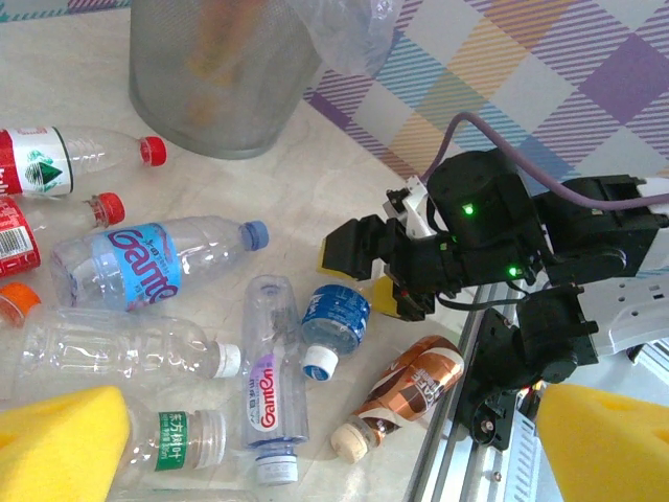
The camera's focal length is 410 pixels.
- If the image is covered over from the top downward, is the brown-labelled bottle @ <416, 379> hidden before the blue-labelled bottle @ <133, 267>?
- no
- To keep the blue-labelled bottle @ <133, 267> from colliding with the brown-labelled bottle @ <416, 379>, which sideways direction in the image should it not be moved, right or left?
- right
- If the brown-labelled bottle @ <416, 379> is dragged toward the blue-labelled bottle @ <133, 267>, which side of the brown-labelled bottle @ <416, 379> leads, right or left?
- left
